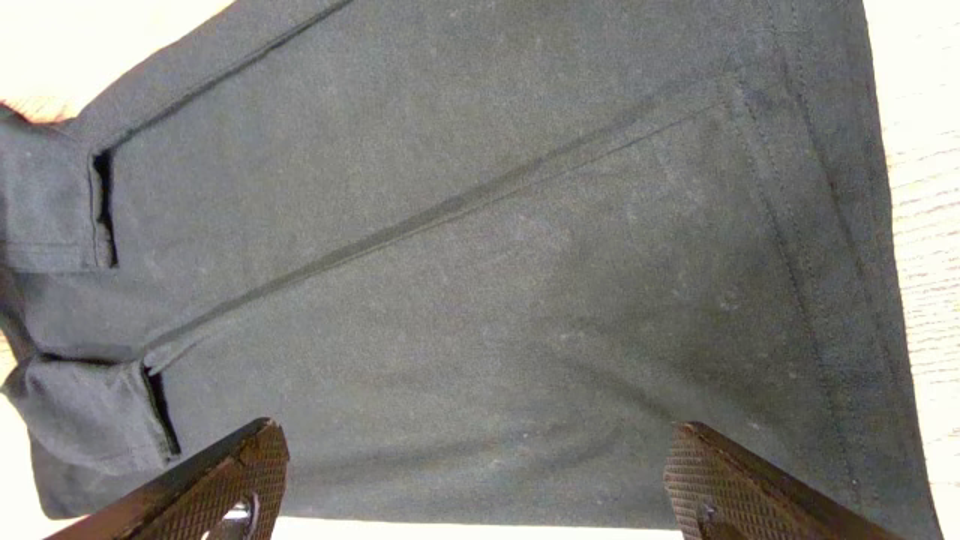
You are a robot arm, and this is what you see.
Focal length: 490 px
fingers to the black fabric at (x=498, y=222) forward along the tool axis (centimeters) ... 13.1
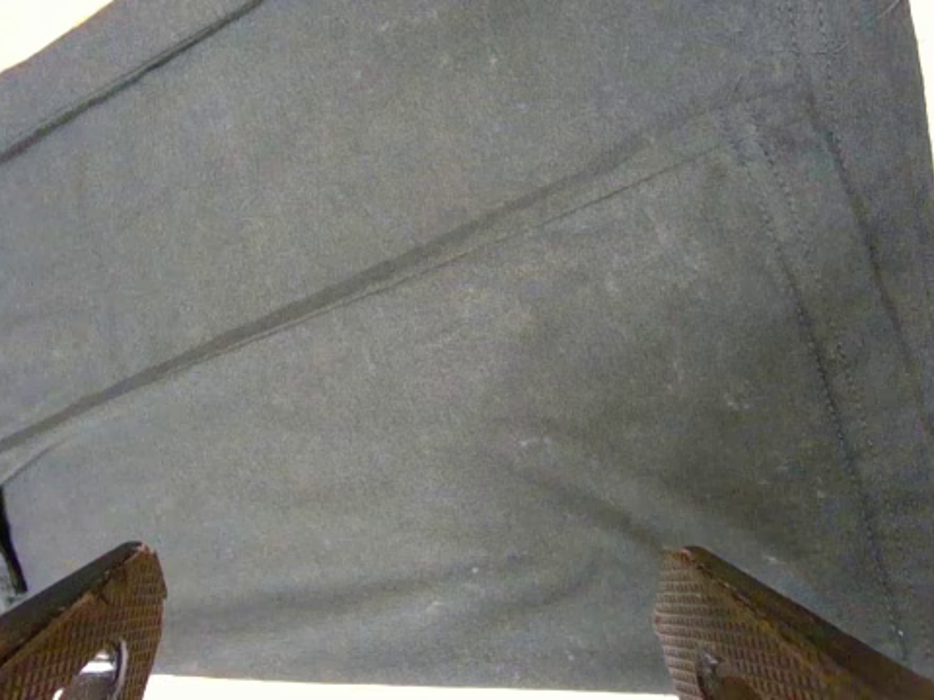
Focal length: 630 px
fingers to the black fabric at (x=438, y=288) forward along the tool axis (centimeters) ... 13.1
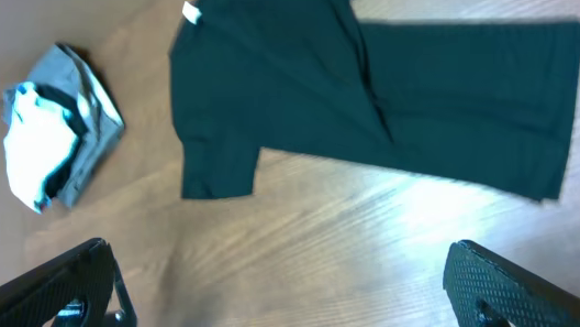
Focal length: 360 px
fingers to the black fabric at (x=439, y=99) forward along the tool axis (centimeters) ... 34.4
